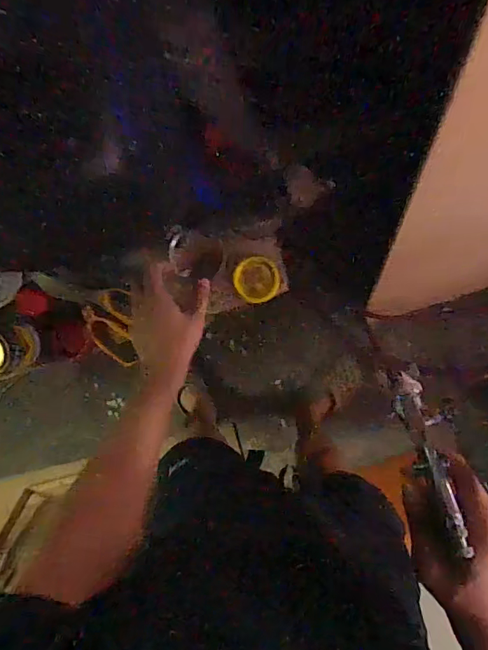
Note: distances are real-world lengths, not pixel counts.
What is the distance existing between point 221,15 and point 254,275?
0.985ft

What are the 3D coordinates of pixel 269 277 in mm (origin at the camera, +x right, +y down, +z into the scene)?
(34, -64, 633)

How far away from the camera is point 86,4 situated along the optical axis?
0.521m

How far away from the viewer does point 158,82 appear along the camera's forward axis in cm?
58.2

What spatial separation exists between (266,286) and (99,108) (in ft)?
0.990

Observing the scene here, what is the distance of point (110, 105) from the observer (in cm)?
57.9

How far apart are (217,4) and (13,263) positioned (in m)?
0.417

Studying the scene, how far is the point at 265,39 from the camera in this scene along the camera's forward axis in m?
0.577

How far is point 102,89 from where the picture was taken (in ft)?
1.865

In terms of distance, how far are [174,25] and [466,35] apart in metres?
0.337

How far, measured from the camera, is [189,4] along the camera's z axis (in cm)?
54.7

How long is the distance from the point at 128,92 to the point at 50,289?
0.939 feet

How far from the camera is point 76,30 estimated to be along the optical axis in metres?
0.536

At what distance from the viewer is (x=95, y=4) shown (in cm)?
52.3

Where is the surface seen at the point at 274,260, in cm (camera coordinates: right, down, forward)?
(4.1, -8.6, 63.1)

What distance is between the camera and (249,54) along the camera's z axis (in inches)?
23.02

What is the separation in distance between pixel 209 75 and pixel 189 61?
2.9 cm

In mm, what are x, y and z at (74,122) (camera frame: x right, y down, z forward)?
(-207, -246, 578)
